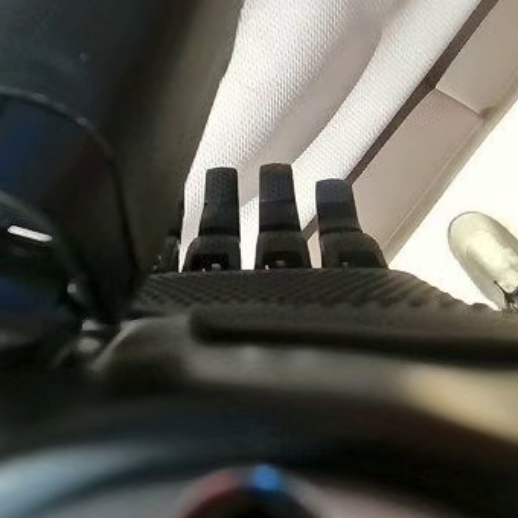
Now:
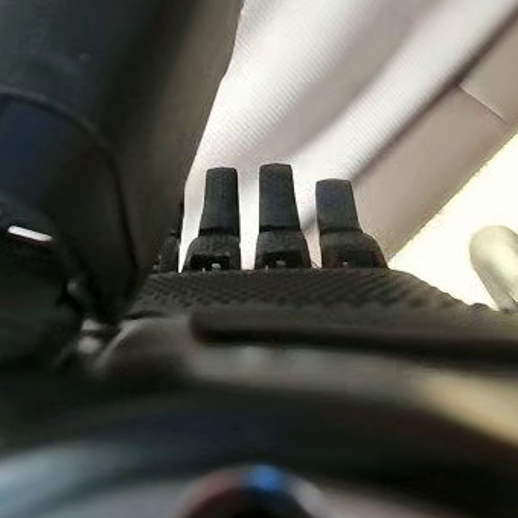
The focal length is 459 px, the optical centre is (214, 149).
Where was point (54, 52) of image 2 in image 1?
on the gripper
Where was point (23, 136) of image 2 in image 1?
on the gripper
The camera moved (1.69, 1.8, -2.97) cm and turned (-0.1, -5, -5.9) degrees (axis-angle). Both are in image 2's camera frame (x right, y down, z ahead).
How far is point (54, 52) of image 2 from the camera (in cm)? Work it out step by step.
Same point in image 1: it moves with the camera, so can't triangulate
Estimated depth ≈ 5.4 cm
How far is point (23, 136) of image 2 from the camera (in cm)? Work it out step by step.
Same point in image 1: it moves with the camera, so can't triangulate
Estimated depth ≈ 5.0 cm
